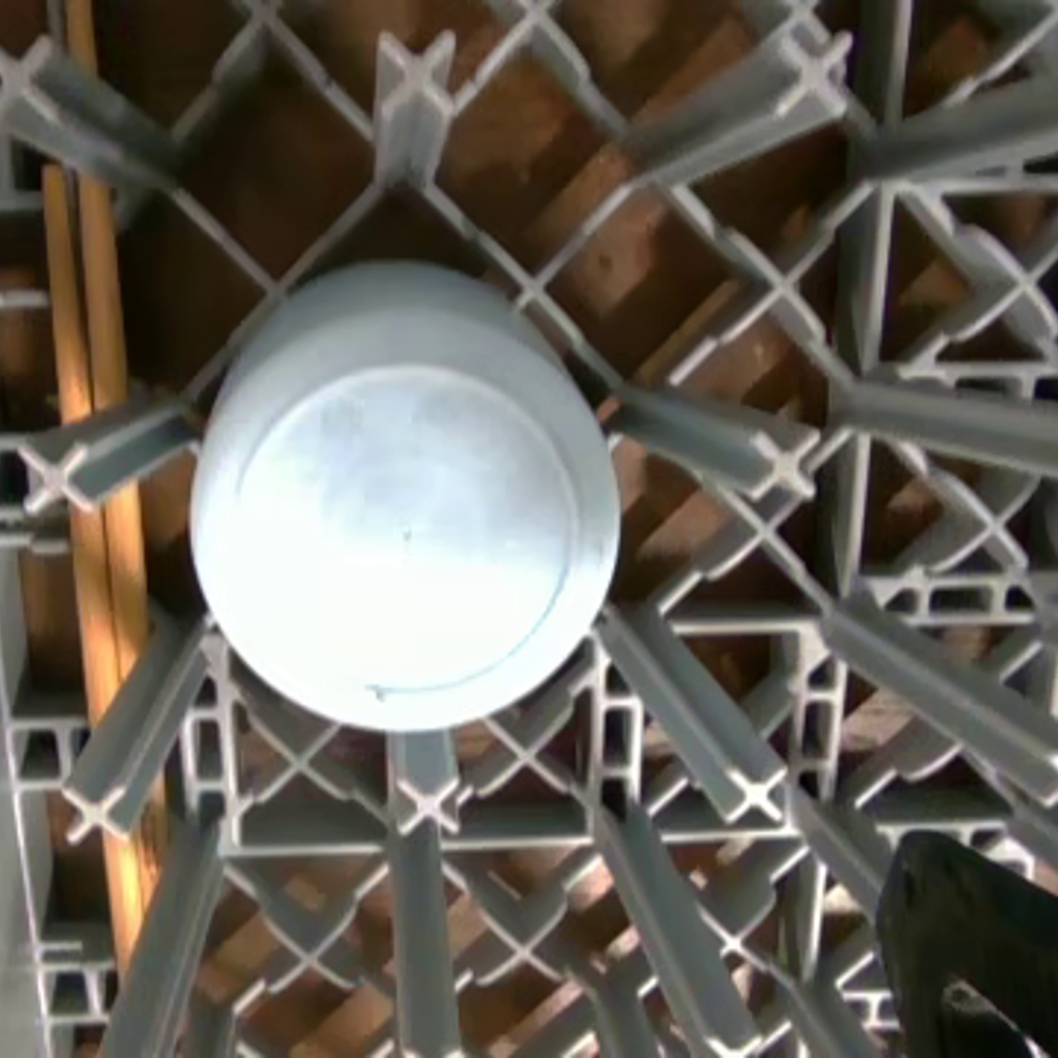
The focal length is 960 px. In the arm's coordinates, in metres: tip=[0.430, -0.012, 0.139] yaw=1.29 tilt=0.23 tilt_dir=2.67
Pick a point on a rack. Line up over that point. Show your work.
Rack: pixel (938, 442)
Spot straight below the gripper: (390, 721)
Gap right in the image ~ 0.115 m
Gap up in the image ~ 0.032 m
Image right, in the arm's axes = (cos(yaw), sin(yaw)) = (cos(1.29), sin(1.29)) = (0.277, 0.961)
Image up, in the arm's axes = (-sin(yaw), cos(yaw)) = (-0.961, 0.277)
Move = gap right * image right + gap up * image up = 0.115 * (0.277, 0.961) + 0.032 * (-0.961, 0.277) = (0.001, 0.119) m
New position = tip + move = (0.430, -0.012) + (0.001, 0.119) = (0.431, 0.107) m
Length of the move = sqrt(0.001**2 + 0.119**2) = 0.119 m
Lined up before moving (within 0.02 m)? 0.119 >= 0.02, so no
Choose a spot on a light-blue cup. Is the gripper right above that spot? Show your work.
Light-blue cup: pixel (407, 492)
Spot straight below the gripper: (390, 721)
Gap right in the image ~ 0.002 m
Gap up in the image ~ 0.033 m
Image right, in the arm's axes = (cos(yaw), sin(yaw)) = (cos(1.29), sin(1.29)) = (0.277, 0.961)
Image up, in the arm's axes = (-sin(yaw), cos(yaw)) = (-0.961, 0.277)
Move = gap right * image right + gap up * image up = 0.002 * (0.277, 0.961) + 0.033 * (-0.961, 0.277) = (-0.031, 0.011) m
New position = tip + move = (0.430, -0.012) + (-0.031, 0.011) = (0.399, -0.001) m
Length of the move = sqrt((-0.031)**2 + 0.011**2) = 0.033 m
Lined up (within 0.02 m)? 0.033 >= 0.02, so no
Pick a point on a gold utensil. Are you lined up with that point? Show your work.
Gold utensil: pixel (101, 330)
Spot straight below the gripper: (390, 721)
Gap right in the image ~ -0.059 m
Gap up in the image ~ 0.054 m
Image right, in the arm's axes = (cos(yaw), sin(yaw)) = (cos(1.29), sin(1.29)) = (0.277, 0.961)
Image up, in the arm's axes = (-sin(yaw), cos(yaw)) = (-0.961, 0.277)
Move = gap right * image right + gap up * image up = -0.059 * (0.277, 0.961) + 0.054 * (-0.961, 0.277) = (-0.068, -0.042) m
New position = tip + move = (0.430, -0.012) + (-0.068, -0.042) = (0.362, -0.054) m
Length of the move = sqrt((-0.068)**2 + (-0.042)**2) = 0.080 m
Lined up (within 0.02 m)? 0.080 >= 0.02, so no
